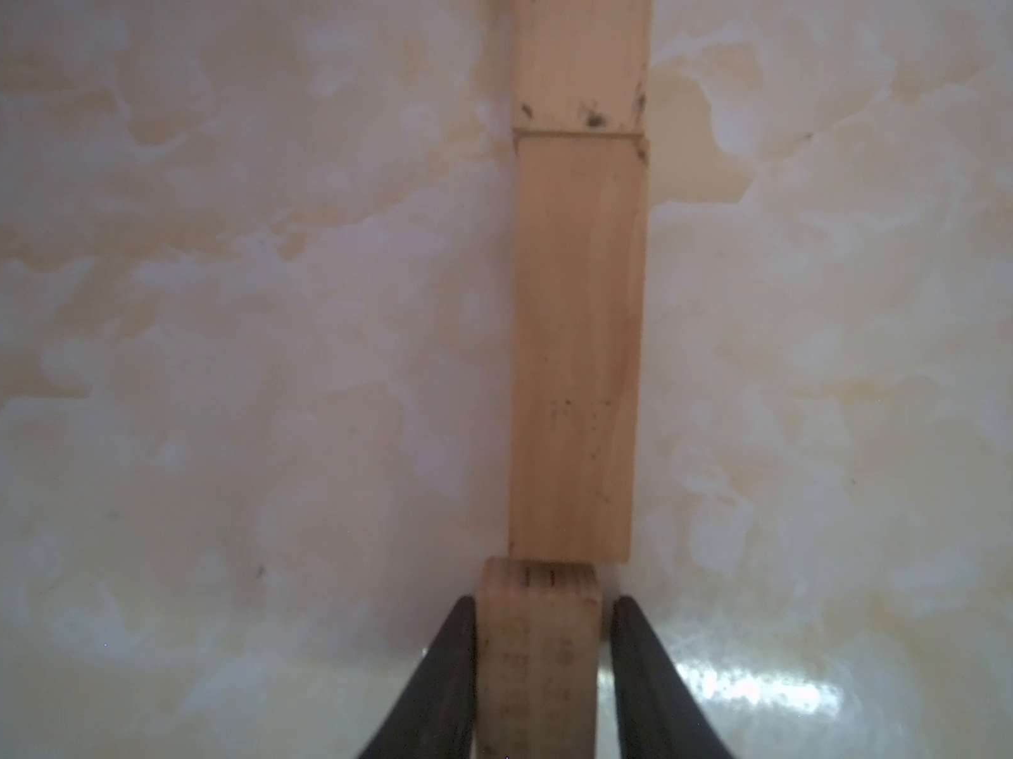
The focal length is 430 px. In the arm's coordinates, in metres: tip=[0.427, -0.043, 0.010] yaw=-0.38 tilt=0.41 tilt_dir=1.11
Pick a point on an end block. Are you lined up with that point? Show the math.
End block: at (539, 656)
Spot straight below the gripper: (548, 616)
Error right in the image ~ -0.002 m
Error up in the image ~ 0.003 m
Image right, in the arm's axes = (cos(yaw), sin(yaw)) = (cos(-0.38), sin(-0.38)) = (0.929, -0.371)
Image up, in the arm's axes = (-sin(yaw), cos(yaw)) = (0.371, 0.929)
Move = error right * image right + error up * image up = -0.002 * (0.929, -0.371) + 0.003 * (0.371, 0.929) = (-0.001, 0.004) m
Target = tip + move = (0.427, -0.043) + (-0.001, 0.004) = (0.426, -0.039) m
Length of the move = sqrt((-0.001)**2 + 0.004**2) = 0.004 m
Lined up (within 0.02 m)? 0.004 < 0.02, so yes
